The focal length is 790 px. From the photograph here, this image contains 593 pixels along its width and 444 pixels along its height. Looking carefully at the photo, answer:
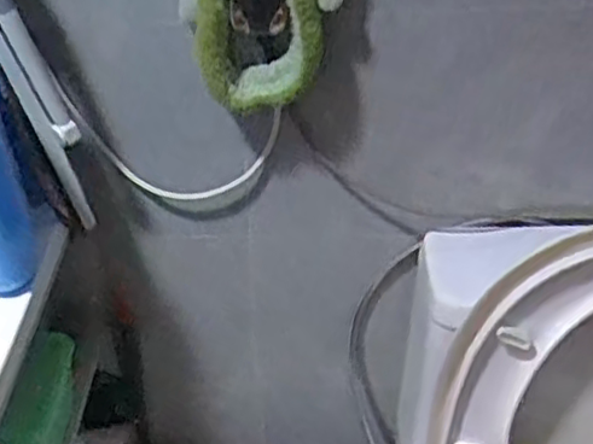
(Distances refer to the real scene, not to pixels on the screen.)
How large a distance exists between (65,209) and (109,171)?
0.083m

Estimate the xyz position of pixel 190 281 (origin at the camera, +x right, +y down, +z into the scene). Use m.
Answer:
(-0.151, 0.085, 1.112)

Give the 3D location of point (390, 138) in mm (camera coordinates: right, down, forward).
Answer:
(114, -101, 993)

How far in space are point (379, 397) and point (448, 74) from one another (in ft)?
1.600

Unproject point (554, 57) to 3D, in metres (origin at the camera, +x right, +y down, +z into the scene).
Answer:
(0.274, -0.174, 0.892)

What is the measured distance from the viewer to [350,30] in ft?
2.969

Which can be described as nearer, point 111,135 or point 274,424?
point 111,135

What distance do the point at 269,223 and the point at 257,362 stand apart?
297mm

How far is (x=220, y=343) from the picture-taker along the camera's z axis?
119.8 centimetres

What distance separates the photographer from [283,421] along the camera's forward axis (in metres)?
1.295

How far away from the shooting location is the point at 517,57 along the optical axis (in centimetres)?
88.4

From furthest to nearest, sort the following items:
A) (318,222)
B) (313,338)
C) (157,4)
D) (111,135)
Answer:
(313,338), (318,222), (111,135), (157,4)

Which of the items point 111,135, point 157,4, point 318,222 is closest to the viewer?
point 157,4

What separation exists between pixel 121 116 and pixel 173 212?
15.0 cm

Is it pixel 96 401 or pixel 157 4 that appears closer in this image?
pixel 157 4

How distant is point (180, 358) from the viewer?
1.209m

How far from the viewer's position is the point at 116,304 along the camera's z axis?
1126mm

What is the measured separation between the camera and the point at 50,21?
0.862m

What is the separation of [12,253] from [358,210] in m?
0.444

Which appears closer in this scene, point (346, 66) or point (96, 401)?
point (346, 66)

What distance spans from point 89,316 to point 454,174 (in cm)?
55.2

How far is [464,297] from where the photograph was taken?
1.042 m

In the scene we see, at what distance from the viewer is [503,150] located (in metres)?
1.039
